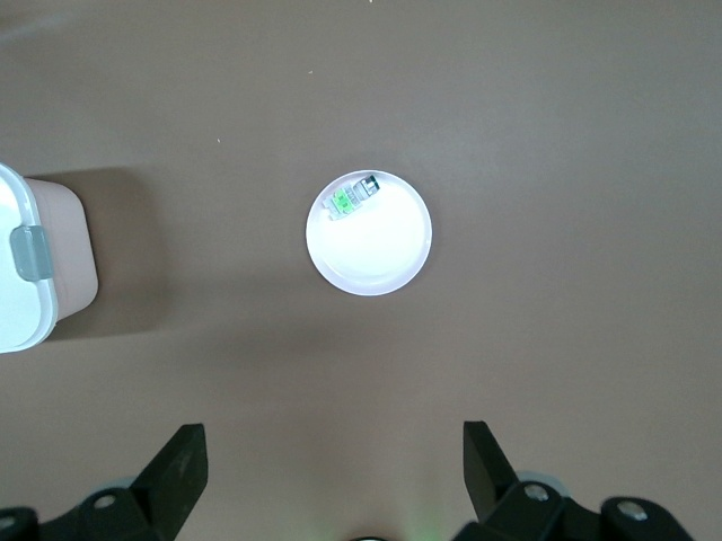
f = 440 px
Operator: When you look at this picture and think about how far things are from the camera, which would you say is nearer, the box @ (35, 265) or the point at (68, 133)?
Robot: box @ (35, 265)
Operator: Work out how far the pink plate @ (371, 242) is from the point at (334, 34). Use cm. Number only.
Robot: 30.3
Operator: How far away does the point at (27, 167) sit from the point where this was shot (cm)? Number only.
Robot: 65.8
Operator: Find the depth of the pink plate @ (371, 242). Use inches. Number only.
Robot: 26.0
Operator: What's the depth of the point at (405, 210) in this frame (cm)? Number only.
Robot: 65.1
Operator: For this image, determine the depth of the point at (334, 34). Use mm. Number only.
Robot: 619
